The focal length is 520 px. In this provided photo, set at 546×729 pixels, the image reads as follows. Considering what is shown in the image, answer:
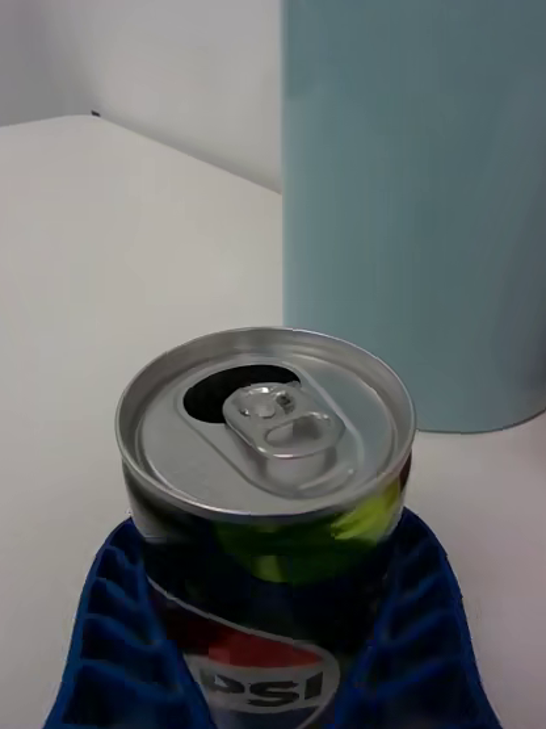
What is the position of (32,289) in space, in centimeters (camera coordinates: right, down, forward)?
(-15.6, -4.8, 32.9)

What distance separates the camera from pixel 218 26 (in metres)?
0.439

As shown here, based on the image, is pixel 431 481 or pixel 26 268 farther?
pixel 26 268

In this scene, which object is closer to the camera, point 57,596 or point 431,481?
point 57,596

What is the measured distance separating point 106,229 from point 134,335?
15.2 cm

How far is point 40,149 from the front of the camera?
572 millimetres

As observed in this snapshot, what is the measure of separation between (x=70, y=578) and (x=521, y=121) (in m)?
0.204

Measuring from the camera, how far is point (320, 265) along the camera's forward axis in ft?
0.709

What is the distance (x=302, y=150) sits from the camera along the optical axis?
197 mm

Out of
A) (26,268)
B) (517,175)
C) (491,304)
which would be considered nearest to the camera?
(517,175)

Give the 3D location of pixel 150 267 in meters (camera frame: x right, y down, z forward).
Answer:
(-0.084, -0.067, 0.350)

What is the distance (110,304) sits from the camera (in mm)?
314

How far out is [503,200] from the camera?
163 millimetres

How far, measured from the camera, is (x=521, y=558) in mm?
183

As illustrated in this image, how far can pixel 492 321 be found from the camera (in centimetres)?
19.2

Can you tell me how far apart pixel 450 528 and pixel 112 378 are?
0.556ft

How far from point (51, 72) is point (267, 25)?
0.524m

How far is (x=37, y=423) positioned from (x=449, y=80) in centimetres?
21.2

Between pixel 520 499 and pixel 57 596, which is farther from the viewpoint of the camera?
pixel 520 499

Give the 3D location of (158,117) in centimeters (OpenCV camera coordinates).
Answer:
(-13.1, -28.2, 57.6)

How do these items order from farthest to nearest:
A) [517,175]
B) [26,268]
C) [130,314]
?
[26,268], [130,314], [517,175]

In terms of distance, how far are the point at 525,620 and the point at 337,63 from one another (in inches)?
7.42

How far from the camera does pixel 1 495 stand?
0.203 metres
